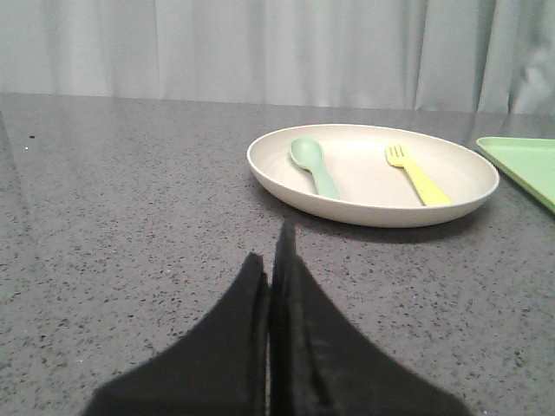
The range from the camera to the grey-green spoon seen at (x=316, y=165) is 0.416 metres.
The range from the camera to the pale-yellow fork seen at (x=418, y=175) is 0.403 metres.
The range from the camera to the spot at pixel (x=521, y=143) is 0.535 metres.
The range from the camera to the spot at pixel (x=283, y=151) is 0.455 metres.
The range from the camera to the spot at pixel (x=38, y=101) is 0.687 metres.
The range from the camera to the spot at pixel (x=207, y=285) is 0.258 metres.
